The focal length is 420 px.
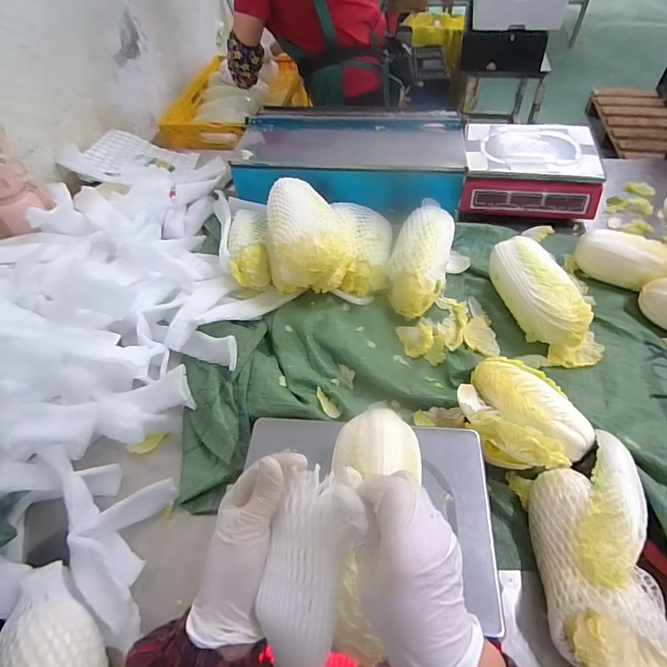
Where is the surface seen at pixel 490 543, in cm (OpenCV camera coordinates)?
(17.0, 22.7, 45.1)

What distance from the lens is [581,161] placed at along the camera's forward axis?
90.3 cm

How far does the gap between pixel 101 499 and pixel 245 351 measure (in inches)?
11.47

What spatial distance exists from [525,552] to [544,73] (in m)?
2.404

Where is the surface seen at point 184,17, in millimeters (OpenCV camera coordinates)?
(-530, -1128, 1484)

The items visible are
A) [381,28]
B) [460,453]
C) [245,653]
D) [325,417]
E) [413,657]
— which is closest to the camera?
[413,657]

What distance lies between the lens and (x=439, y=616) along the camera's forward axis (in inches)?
9.57

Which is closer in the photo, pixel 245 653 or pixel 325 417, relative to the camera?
pixel 245 653

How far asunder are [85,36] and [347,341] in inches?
41.25

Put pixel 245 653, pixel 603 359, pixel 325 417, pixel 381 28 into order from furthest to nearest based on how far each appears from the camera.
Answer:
pixel 381 28, pixel 603 359, pixel 325 417, pixel 245 653

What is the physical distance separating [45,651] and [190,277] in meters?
0.550

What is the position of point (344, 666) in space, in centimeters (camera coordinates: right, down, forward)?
(1.2, 34.6, 43.7)

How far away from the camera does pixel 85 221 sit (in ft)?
2.807

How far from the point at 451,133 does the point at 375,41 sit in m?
0.532

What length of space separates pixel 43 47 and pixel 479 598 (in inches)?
51.74

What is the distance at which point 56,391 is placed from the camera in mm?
651

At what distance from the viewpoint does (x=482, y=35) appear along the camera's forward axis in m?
2.000

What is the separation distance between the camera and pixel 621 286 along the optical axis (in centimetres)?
79.0

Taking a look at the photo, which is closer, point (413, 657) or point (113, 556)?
point (413, 657)

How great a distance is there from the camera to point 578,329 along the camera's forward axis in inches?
26.54

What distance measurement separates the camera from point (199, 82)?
1.599 meters

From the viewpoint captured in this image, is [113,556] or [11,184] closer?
[113,556]

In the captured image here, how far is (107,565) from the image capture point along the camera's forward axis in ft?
1.676
